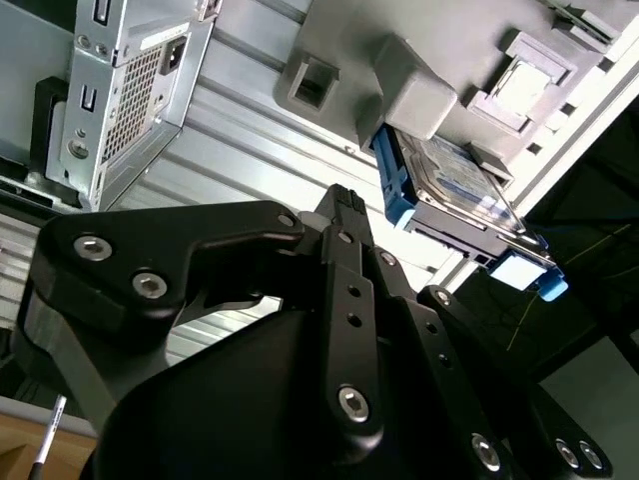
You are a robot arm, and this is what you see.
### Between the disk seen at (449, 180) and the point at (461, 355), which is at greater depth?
The disk seen at (449, 180).

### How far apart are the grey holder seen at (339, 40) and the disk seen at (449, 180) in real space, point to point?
Approximately 14.3 centimetres.

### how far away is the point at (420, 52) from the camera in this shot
Approximately 30.7 centimetres.

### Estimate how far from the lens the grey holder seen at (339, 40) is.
Approximately 30.5 centimetres.

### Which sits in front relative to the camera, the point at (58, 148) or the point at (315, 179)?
The point at (58, 148).

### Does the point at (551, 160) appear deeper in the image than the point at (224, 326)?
No.

